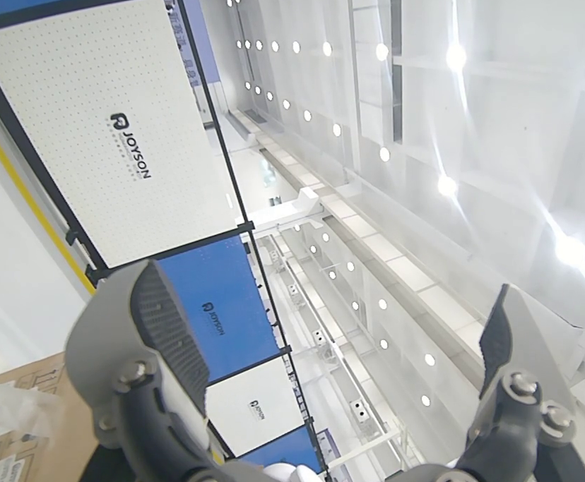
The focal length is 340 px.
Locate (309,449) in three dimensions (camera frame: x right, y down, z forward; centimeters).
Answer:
(20.5, 287.5, 440.5)

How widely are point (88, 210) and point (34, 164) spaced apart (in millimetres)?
370

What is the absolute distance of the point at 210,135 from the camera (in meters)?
2.35

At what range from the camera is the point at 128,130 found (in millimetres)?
2173

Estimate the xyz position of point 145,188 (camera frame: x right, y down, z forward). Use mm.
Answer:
(-963, -346, 2353)

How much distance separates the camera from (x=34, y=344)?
164.3cm

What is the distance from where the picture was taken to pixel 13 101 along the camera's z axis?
194.1 centimetres

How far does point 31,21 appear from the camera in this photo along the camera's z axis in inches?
71.46

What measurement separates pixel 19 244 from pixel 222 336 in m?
1.73

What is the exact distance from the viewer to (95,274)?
2.51m

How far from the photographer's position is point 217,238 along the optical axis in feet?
8.75

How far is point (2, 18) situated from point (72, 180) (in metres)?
0.84

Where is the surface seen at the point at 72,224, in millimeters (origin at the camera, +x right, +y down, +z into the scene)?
(-1418, -103, 2320)

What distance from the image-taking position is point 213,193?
251.0 cm

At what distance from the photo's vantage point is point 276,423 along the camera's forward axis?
394.9 cm

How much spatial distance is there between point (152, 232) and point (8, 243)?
2.815 feet
